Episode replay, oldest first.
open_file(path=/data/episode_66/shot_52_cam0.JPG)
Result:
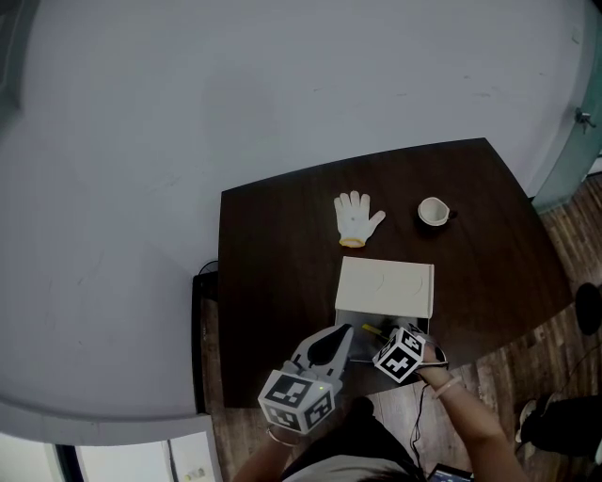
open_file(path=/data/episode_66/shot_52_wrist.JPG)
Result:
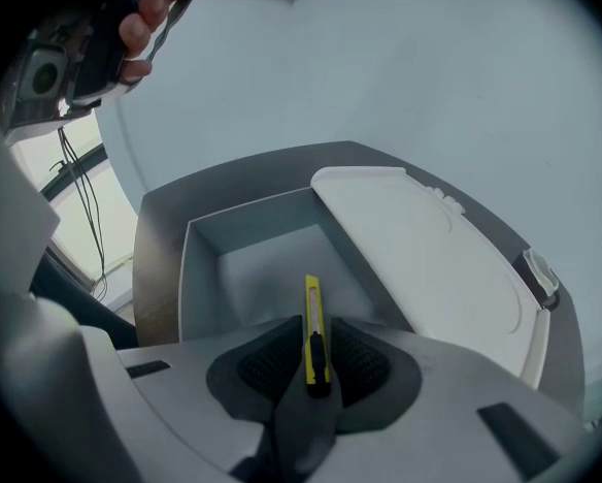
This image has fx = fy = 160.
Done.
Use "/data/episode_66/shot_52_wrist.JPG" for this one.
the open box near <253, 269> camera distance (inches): 7.3
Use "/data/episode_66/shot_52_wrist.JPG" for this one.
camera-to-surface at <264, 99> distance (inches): 19.1
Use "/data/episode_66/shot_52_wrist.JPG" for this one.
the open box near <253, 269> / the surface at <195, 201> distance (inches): 8.7
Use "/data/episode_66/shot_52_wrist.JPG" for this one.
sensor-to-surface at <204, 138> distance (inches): 18.6
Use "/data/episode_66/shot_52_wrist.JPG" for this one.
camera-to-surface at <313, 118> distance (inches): 25.1
